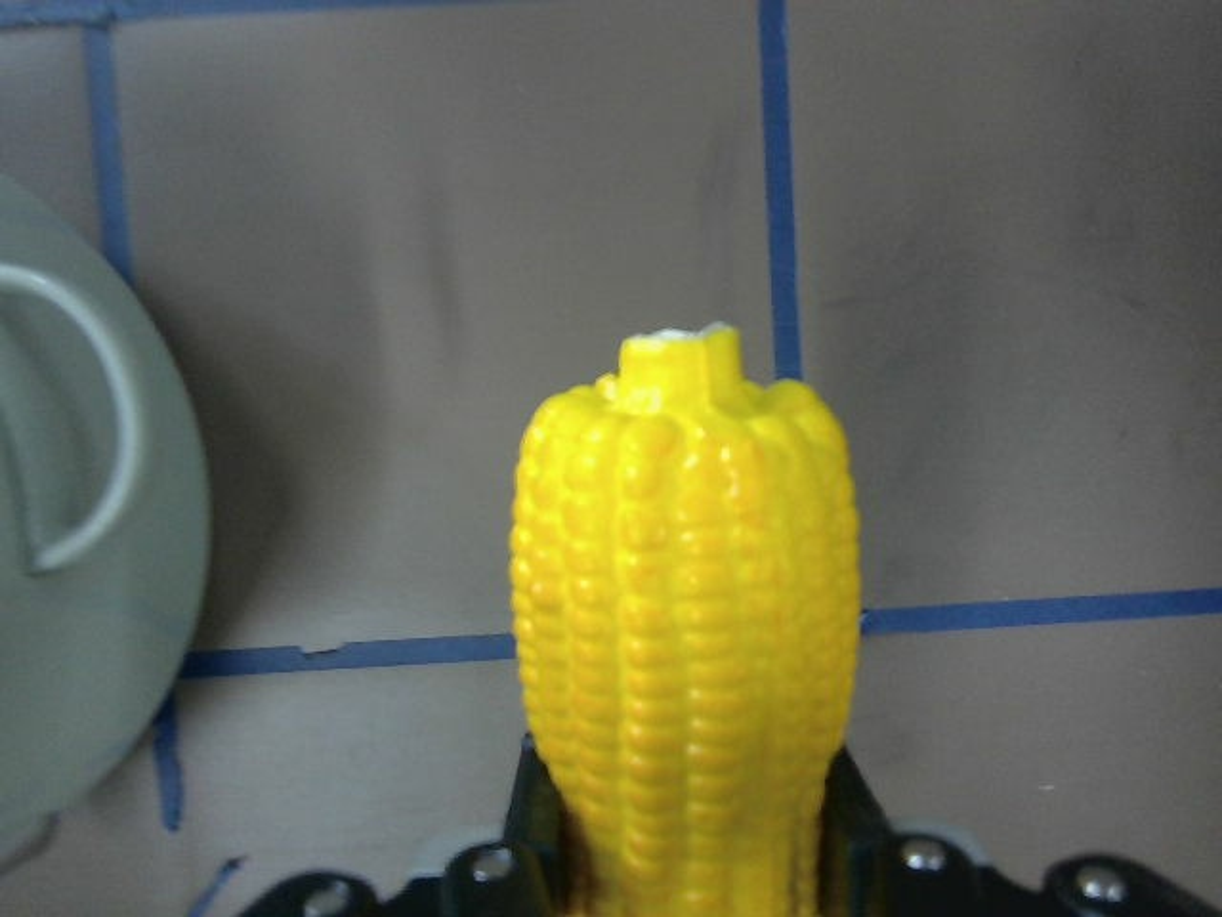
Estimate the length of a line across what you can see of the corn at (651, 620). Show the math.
Real size ≈ 4.9 cm
Opposite edges: (516, 620), (856, 620)
Apparent size = 856 - 516 = 340 px
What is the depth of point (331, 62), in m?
0.318
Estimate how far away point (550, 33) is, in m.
0.318
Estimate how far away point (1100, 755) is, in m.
0.341
